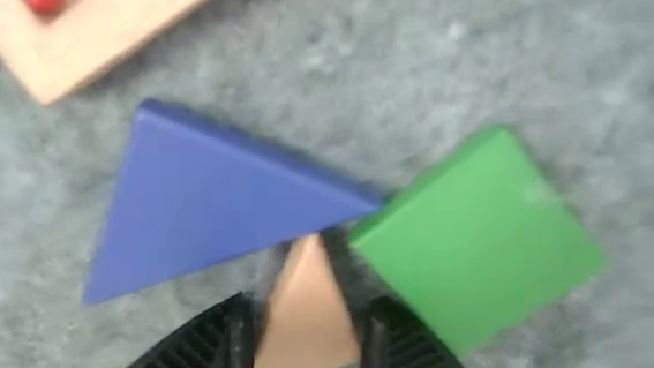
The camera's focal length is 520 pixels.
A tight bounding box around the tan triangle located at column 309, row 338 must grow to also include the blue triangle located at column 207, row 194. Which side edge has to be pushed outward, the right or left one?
left
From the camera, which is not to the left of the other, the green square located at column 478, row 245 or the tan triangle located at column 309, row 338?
the green square
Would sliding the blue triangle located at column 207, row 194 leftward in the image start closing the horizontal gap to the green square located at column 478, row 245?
no
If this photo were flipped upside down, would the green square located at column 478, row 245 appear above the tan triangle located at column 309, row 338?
no
